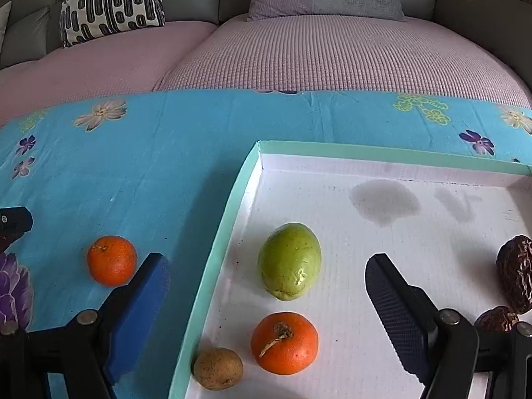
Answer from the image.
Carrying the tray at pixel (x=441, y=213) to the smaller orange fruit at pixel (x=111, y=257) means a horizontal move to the left in the frame.
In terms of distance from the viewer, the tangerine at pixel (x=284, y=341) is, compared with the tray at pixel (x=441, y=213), closer.
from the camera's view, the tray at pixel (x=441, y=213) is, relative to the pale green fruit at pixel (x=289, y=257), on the right.
